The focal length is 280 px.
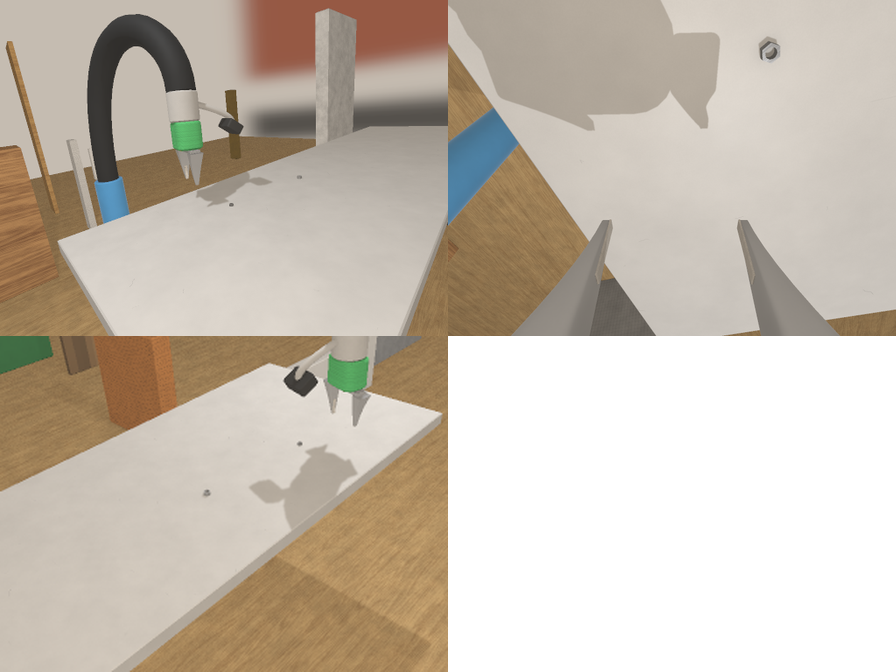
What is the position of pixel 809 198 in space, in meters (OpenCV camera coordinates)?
(0.109, 0.024, 0.222)

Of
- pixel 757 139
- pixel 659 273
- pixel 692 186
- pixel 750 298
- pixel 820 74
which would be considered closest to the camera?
pixel 820 74

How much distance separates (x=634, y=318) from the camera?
1.13 meters

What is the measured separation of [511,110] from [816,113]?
0.19 meters

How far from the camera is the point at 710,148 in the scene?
19.5 cm

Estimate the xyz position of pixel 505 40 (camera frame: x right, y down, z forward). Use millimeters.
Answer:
(-91, -70, 154)

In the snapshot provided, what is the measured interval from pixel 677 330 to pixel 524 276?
123.0 centimetres

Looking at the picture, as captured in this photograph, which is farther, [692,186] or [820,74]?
[692,186]

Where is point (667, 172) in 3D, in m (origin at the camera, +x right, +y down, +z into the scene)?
(-0.003, 0.004, 0.206)

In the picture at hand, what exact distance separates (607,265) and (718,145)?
0.16 m

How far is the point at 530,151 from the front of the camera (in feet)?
0.64

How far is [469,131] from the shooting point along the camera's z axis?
52.2 centimetres

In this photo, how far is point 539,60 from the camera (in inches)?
6.31

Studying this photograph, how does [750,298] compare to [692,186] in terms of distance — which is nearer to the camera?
[692,186]

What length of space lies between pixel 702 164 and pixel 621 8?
11.0 centimetres

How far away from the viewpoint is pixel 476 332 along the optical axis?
161.4 cm

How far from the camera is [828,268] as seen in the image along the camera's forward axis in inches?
10.77

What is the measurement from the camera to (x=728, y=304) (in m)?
0.31

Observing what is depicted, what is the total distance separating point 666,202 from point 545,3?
0.492ft

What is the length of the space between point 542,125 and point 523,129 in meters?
0.01

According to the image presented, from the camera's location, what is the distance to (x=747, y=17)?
14.9cm

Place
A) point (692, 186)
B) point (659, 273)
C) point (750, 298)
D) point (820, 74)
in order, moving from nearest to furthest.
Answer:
1. point (820, 74)
2. point (692, 186)
3. point (659, 273)
4. point (750, 298)

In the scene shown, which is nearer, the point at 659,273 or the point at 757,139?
the point at 757,139
